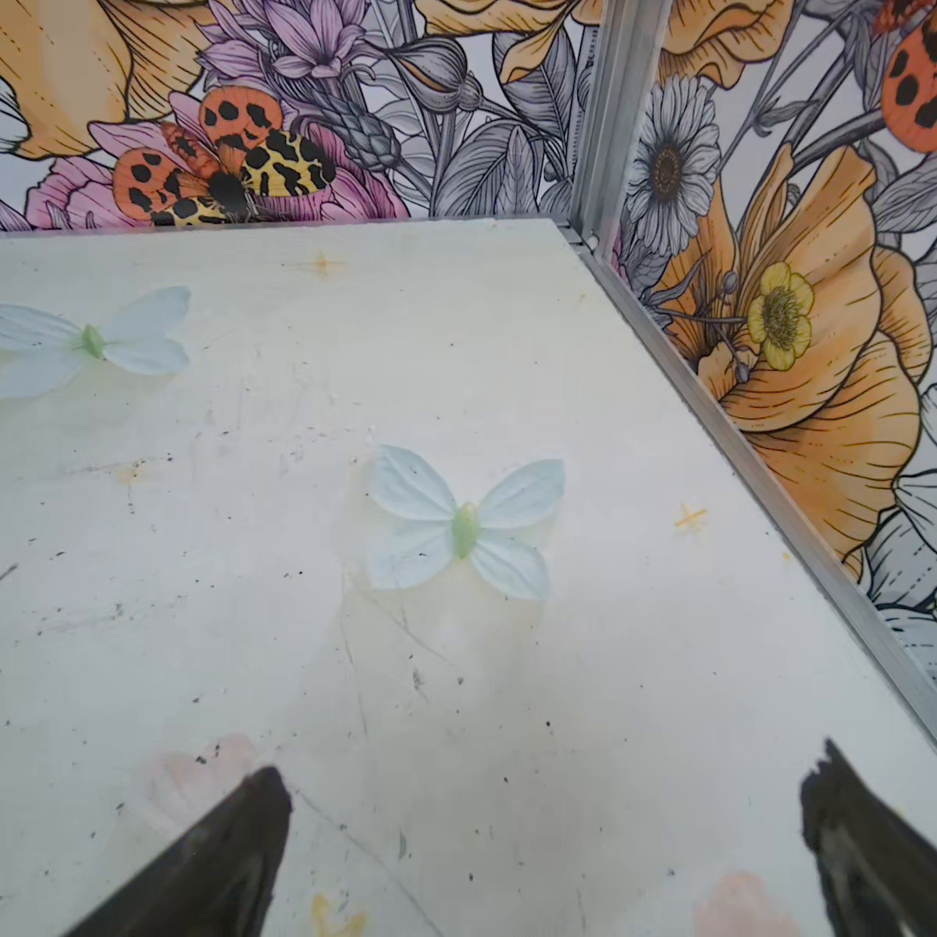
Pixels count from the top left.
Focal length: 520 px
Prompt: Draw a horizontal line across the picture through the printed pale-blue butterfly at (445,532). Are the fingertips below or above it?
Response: below

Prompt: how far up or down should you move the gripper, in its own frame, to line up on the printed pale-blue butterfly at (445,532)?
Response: down by 4.6 centimetres

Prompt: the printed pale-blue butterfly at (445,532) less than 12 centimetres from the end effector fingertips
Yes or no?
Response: no

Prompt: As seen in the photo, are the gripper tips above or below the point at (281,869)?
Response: above

